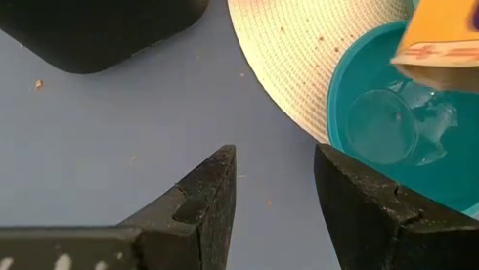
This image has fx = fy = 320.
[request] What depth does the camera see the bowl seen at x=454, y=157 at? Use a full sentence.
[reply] The distance between the lens and the bowl is 264 millimetres.
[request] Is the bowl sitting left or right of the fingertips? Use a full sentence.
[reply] For alignment with the bowl, the direction of travel is right.
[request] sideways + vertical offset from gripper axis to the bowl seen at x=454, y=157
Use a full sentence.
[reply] Aligning the claw with the bowl seen at x=454, y=157 in gripper coordinates takes 160 millimetres right and 79 millimetres down.
